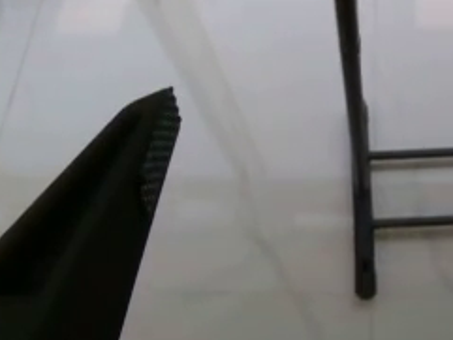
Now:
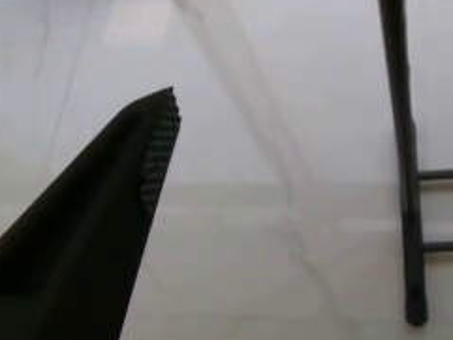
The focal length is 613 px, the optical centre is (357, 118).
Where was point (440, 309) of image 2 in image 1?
[389, 282]
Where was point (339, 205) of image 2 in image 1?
[293, 186]
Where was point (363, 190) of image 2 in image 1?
[315, 170]
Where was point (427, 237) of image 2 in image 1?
[377, 214]
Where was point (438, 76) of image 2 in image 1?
[391, 62]
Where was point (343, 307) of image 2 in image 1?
[295, 284]
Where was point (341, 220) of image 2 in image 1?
[295, 201]
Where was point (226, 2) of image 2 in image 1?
out of view
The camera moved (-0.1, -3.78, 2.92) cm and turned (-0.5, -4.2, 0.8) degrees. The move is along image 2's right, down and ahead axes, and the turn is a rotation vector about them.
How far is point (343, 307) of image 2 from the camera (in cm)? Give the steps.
Match in image 1: (295, 284)
Lens distortion: small
Corrected for the turn = (295, 284) rotated by (0.5, 4.2, -0.8) degrees = (342, 278)
Disparity in y = 278 - 307 = -29 px
Pixels from centre = 278 - 118 = 160 px
Depth = (focal length * move down - pixels from centre * move ahead) / disparity = (613 * (-3.78) - 160 * 2.92) / (-29) = (-2317.14 - 467.2) / (-29) = -2784.34 / (-29) = 96.0 cm
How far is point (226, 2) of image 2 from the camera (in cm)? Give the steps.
Match in image 1: out of view, so can't triangulate
Estimated depth ≈ 115.8 cm
